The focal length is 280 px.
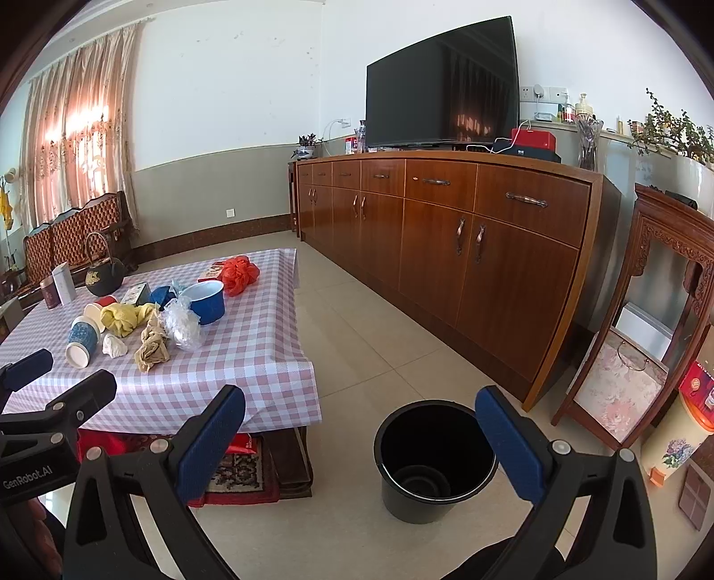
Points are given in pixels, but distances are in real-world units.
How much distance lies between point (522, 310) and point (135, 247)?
325.3 cm

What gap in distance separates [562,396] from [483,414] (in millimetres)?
1059

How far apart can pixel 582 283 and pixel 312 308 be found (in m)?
1.19

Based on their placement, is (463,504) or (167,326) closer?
(167,326)

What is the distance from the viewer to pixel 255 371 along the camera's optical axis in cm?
33.6

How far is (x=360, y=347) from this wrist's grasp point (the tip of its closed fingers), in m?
1.00

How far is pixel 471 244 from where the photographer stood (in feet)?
2.85

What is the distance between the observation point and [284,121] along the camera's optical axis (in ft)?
7.68

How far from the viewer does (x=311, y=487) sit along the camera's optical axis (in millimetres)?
586

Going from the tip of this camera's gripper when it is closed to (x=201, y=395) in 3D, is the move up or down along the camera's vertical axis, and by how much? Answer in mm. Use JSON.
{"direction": "down", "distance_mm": 87}

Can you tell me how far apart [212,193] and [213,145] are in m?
0.52

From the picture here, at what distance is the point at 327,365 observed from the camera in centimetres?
102.2

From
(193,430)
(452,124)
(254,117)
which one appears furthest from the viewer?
(254,117)

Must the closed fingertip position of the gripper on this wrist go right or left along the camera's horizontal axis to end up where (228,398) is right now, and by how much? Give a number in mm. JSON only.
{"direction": "left", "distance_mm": 52}

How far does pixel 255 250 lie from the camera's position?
235.4cm

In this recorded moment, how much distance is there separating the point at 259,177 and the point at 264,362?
275.6cm

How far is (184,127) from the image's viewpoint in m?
1.87

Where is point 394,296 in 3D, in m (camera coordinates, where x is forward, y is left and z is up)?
(1.383, -0.174, 0.056)

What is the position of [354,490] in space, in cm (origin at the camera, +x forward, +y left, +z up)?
(58.4, 1.5, -46.1)

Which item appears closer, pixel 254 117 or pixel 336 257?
pixel 336 257

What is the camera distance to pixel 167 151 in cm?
189.3

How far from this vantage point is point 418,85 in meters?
1.10

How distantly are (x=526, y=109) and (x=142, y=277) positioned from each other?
1602 mm

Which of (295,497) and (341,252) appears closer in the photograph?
(295,497)

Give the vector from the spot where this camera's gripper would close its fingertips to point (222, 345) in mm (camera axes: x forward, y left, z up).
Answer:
(240, 207, -20)

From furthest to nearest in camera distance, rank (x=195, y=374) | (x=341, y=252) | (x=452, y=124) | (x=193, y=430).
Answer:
1. (x=341, y=252)
2. (x=452, y=124)
3. (x=195, y=374)
4. (x=193, y=430)

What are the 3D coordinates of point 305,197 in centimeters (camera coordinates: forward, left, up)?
(217.7, 46.8, 94.4)
